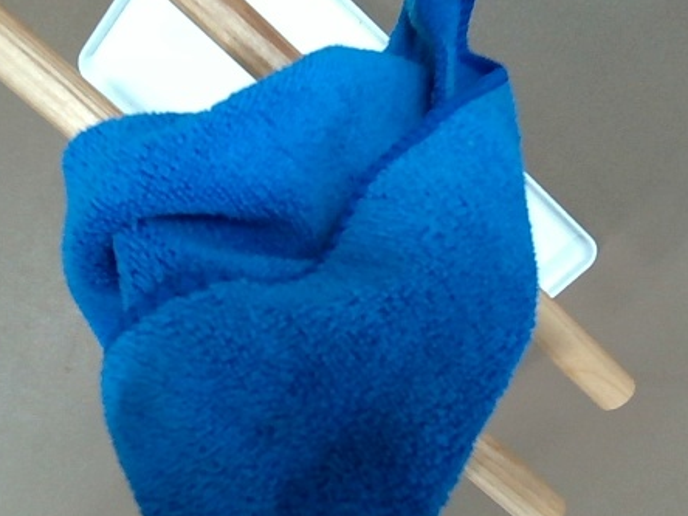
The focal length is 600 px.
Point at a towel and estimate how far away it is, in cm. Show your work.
Pixel: (306, 378)
Opposite edges: (102, 361), (535, 269)
Size in the image = sqrt((535 - 102)**2 + (361 - 269)**2) = 443 px
Physical size ~ 8.4 cm
Distance from the camera = focal length * physical size / size in the image = 600 * 8.4 / 443 = 11.4 cm
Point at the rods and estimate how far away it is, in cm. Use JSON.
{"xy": [13, 53], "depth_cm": 15.1}
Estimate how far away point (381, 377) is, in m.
0.109
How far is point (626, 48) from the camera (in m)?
0.255
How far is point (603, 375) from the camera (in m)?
0.201
